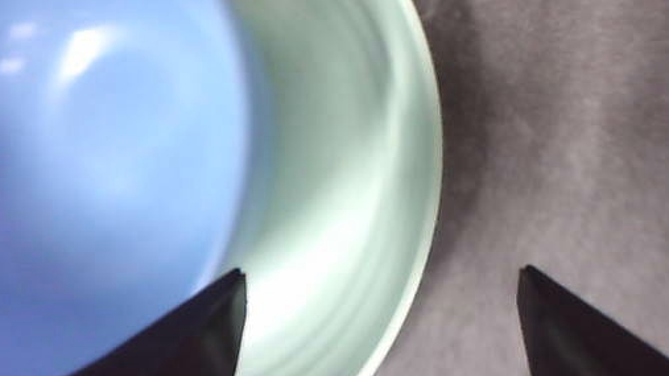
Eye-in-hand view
### How far do the fingertips need to slide left or right to match up with the blue bowl @ 103,107? Roughly is fine. Reply in plain English.
The side-to-side move that centers the gripper on the blue bowl @ 103,107 is 4 inches to the left.

### Is the green plate @ 341,219 located on the left relative to the gripper in this image?
Yes

### In the direction the gripper is pointing, how far off is the green plate @ 341,219? Roughly is fine. Reply in plain English.
Measured along the approach axis, the fingertips are short of the green plate @ 341,219 by 2 inches.

### How much more must the gripper move forward for its fingers to be level with the blue bowl @ 103,107? Roughly is fine. Reply in plain English.
The along-axis distance from the fingertips to the blue bowl @ 103,107 works out to 4 inches.

